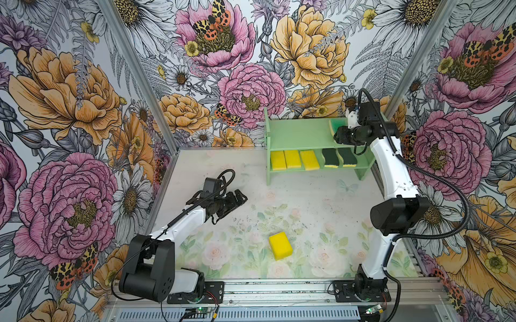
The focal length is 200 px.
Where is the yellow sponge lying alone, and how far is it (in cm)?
(281, 248), 82.3 cm
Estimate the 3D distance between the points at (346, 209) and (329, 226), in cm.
13.3
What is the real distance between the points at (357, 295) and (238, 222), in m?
0.534
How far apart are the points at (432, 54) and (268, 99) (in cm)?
70.2
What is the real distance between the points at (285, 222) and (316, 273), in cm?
23.9
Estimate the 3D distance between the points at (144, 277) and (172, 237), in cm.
9.1
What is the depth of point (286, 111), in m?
1.099
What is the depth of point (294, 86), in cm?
99.3
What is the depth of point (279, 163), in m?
0.986
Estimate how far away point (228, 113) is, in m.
1.103
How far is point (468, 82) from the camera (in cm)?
67.8
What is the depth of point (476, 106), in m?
0.653
